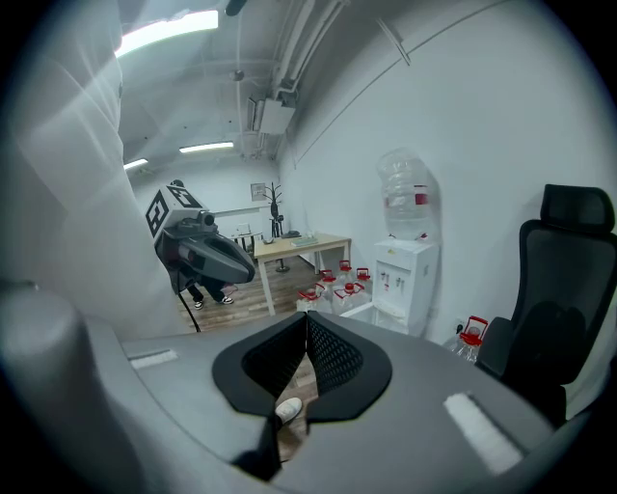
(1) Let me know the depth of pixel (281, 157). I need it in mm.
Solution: roughly 3826 millimeters
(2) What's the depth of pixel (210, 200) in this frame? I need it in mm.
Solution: roughly 3782 millimeters
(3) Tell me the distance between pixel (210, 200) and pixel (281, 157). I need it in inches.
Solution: roughly 96.8 inches
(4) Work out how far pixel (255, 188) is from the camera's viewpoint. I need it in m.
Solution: roughly 4.317 meters
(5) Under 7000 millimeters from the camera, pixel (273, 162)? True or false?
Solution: true
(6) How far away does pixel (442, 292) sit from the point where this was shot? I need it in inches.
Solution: roughly 27.7 inches
